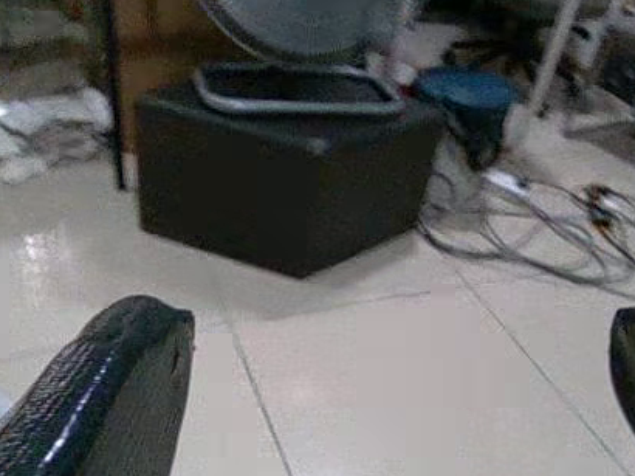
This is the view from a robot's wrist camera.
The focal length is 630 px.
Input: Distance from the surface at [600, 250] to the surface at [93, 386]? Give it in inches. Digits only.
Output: 61.4
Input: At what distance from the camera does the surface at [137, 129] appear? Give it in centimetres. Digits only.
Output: 117.5
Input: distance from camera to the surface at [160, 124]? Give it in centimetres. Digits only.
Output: 115.3
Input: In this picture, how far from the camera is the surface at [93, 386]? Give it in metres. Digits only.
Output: 0.071
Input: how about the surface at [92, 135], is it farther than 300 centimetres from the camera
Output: Nope.
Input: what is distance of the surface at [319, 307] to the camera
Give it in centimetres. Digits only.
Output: 117.8
